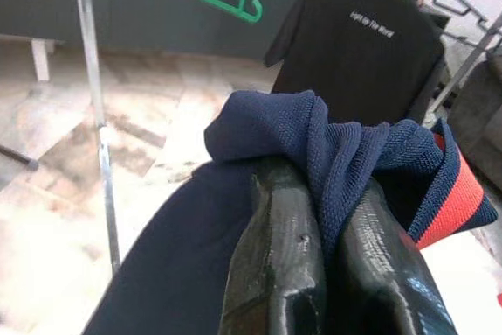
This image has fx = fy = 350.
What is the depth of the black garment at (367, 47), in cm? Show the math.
Actual size ~ 39.0 cm
Opposite edges: (291, 9), (436, 82)
Apparent size = sqrt((436 - 291)**2 + (82 - 9)**2) = 162 px
Depth = focal length * actual size / apparent size = 350 * 39.0 / 162 = 84.3 cm
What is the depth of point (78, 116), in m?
1.143
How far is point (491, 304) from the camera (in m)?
1.005
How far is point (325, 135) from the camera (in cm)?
8.1
